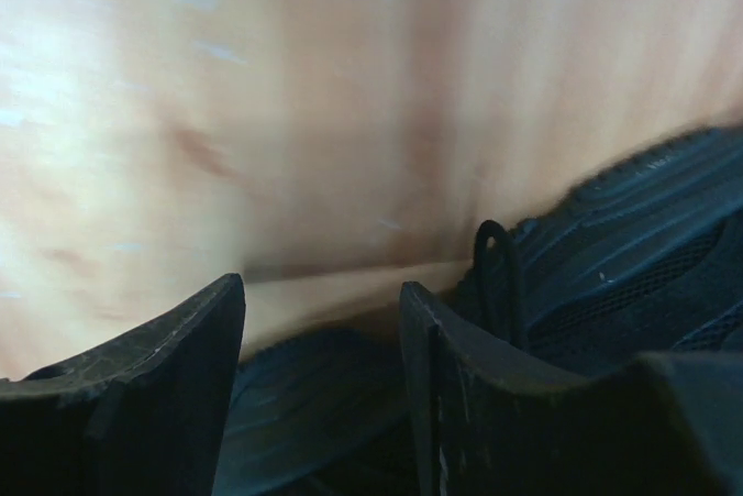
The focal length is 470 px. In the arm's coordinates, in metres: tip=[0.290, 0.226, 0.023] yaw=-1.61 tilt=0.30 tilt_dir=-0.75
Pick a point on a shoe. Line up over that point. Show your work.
Shoe: at (662, 265)
Where the gripper would land: (315, 269)
Error right in the picture ~ 0.114 m
Error up in the picture ~ -0.003 m
Picture right, in the arm's axes = (cos(yaw), sin(yaw)) = (cos(-1.61), sin(-1.61)) = (-0.039, -0.999)
Picture up, in the arm's axes = (-sin(yaw), cos(yaw)) = (0.999, -0.039)
Move = error right * picture right + error up * picture up = 0.114 * (-0.039, -0.999) + (-0.003) * (0.999, -0.039) = (-0.007, -0.114) m
Goal = tip + move = (0.290, 0.226) + (-0.007, -0.114) = (0.283, 0.112) m
Distance to move = sqrt((-0.007)**2 + (-0.114)**2) = 0.114 m
Already lined up (within 0.02 m)? 0.114 >= 0.02, so no
